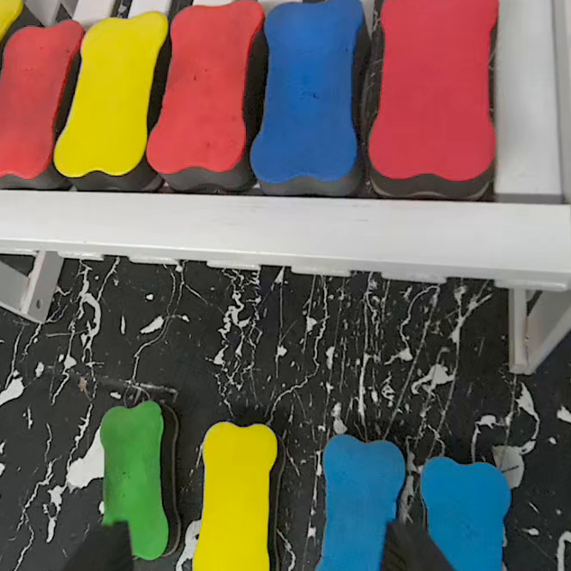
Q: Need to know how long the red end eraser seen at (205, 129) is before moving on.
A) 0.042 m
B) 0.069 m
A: B
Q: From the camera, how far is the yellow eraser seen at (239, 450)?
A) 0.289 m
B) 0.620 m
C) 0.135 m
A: A
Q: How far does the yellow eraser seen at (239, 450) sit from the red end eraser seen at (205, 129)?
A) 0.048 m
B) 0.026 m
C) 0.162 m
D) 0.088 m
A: C
